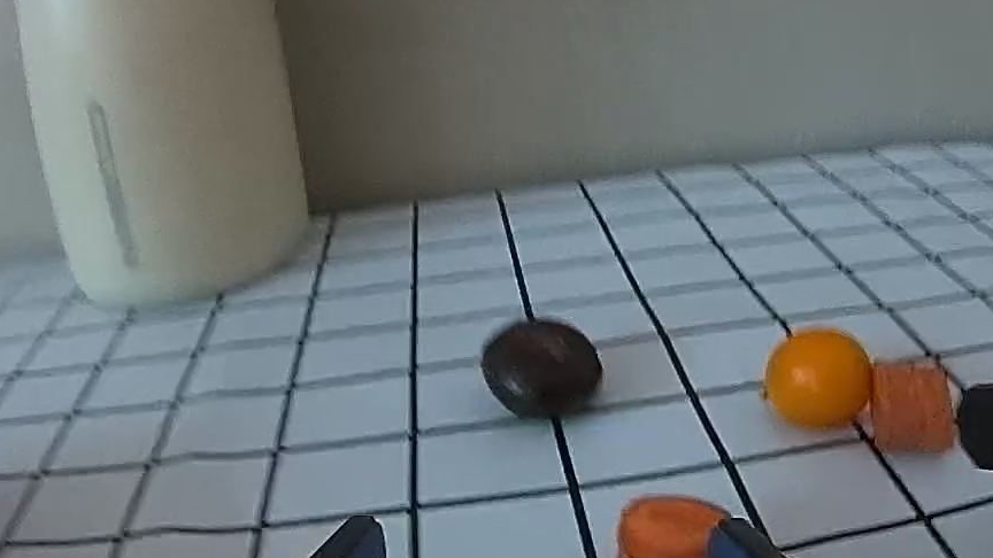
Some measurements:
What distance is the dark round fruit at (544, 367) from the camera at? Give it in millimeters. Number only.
273
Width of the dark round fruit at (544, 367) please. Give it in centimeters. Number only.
3.8
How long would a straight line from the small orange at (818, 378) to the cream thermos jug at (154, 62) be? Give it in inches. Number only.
11.7
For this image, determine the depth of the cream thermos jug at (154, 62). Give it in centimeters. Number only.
33.6
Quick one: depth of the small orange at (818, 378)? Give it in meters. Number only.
0.252
